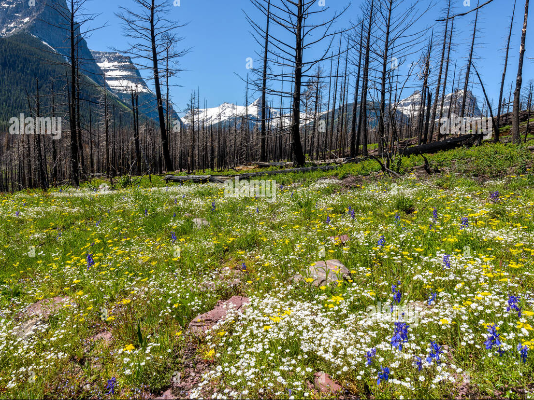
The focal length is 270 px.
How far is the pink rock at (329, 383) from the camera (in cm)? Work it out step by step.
Opposite edges: (315, 374), (339, 392)
Real span ≈ 27.9 cm
Span in pixels = √((339 - 315)² + (392 - 374)²) = 30 px
Depth = focal length · real span / span in pixels = 270 · 27.9 / 30 = 251.1 cm
